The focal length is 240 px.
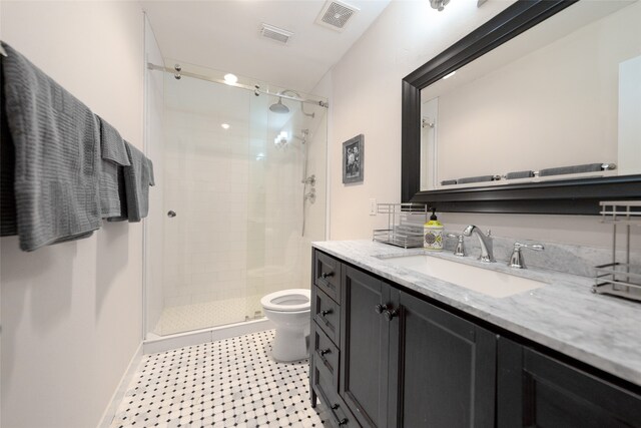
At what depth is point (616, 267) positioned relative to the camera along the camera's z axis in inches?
26.6

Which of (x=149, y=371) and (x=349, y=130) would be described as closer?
(x=149, y=371)

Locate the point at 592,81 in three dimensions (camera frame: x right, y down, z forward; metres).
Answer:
(0.84, -0.41, 0.75)

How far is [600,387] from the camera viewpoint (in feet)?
1.12

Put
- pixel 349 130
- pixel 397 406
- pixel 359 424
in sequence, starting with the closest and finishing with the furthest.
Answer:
pixel 397 406 → pixel 359 424 → pixel 349 130

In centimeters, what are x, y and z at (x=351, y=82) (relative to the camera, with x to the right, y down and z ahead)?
(26, -111, 205)

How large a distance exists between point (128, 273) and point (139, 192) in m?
0.61

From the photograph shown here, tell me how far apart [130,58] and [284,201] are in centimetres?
158

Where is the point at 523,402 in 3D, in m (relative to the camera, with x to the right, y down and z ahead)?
(0.35, 0.33, 0.42)

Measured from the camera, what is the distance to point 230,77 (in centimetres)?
222

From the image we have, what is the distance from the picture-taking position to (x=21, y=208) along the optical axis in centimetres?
52

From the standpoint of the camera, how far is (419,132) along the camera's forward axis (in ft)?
4.44

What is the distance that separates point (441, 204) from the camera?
1.24 m

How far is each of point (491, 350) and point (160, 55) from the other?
2.96 metres

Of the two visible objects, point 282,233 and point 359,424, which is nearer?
point 359,424

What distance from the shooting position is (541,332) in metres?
0.41

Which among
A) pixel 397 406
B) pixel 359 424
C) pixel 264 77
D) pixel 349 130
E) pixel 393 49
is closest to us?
pixel 397 406

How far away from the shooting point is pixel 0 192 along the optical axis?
535 mm

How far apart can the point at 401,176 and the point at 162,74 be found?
2.15 metres

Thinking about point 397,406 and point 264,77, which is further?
point 264,77

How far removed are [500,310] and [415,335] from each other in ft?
0.80

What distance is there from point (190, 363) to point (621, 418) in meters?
2.02

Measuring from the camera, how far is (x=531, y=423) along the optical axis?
1.38 ft
